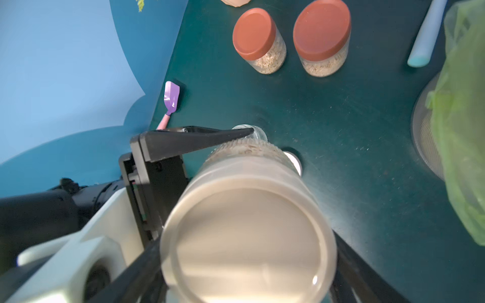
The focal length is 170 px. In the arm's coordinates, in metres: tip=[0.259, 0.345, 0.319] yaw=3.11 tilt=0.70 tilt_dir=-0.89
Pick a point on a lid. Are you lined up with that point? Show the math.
Lid: at (322, 24)
Where the gripper would land if lowered vertically: (243, 238)
Offset right in the image ~ 0.030 m
Offset up in the image ~ 0.222 m
Image right, in the arm's axes = (cos(yaw), sin(yaw)) = (cos(3.11), sin(3.11)) = (-1.000, 0.032)
Image up, in the arm's axes = (-sin(yaw), cos(yaw)) = (-0.032, -1.000)
Move = offset right * image right + offset up * image up = 0.030 * (-1.000, 0.032) + 0.222 * (-0.032, -1.000) = (-0.037, -0.221) m
Goal = tip + move = (0.259, 0.345) + (-0.037, -0.221) = (0.222, 0.124) m
Length of the move = sqrt((-0.037)**2 + (-0.221)**2) = 0.224 m
Lined up (within 0.02 m)? 0.224 >= 0.02, so no
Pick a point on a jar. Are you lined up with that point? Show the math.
Jar: at (258, 42)
Where the gripper would land if lowered vertically: (243, 238)
Offset right in the image ~ -0.074 m, ignoring height (the point only appears right of the landing spot because of the viewpoint)
Offset up in the image ~ 0.226 m
Image right, in the arm's axes = (cos(yaw), sin(yaw)) = (cos(3.11), sin(3.11)) = (-1.000, 0.032)
Image up, in the arm's axes = (-sin(yaw), cos(yaw)) = (-0.032, -1.000)
Move = offset right * image right + offset up * image up = -0.074 * (-1.000, 0.032) + 0.226 * (-0.032, -1.000) = (0.067, -0.228) m
Goal = tip + move = (0.259, 0.345) + (0.067, -0.228) = (0.326, 0.117) m
Length of the move = sqrt(0.067**2 + (-0.228)**2) = 0.238 m
Lined up (within 0.02 m)? 0.238 >= 0.02, so no
